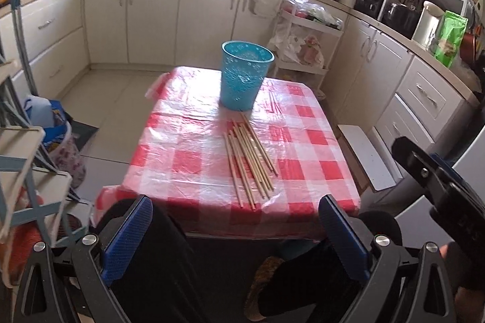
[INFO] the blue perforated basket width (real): 110 mm
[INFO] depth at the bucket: 511 mm
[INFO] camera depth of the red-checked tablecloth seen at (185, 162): 401 mm
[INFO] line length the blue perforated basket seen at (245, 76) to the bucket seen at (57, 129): 644 mm
